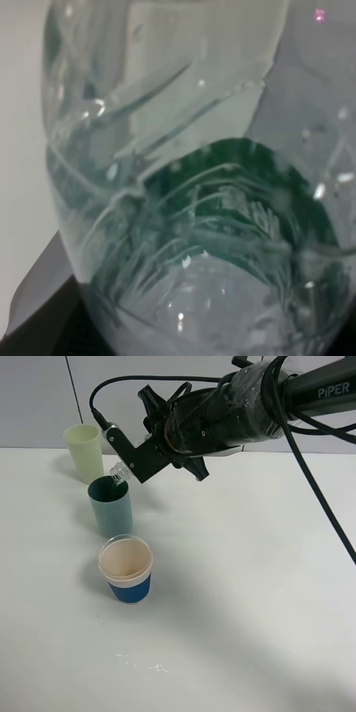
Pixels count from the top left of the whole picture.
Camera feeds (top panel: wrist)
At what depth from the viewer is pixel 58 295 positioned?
0.110 meters

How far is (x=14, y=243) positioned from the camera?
26.2 centimetres

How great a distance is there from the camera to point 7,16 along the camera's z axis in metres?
0.179

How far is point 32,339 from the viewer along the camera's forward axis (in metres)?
0.094

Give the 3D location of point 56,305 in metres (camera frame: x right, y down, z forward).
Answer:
(-0.028, 0.030, 0.107)

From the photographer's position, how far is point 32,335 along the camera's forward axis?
95 mm

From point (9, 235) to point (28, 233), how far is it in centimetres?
1.3

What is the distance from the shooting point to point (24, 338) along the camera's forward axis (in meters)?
0.092

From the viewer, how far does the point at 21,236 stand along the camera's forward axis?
26.2 cm

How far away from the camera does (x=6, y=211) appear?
240 millimetres

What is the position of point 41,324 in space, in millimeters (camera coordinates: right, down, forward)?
(-29, 32, 99)

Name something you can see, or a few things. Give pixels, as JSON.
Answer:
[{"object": "clear bottle", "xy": [198, 185]}]
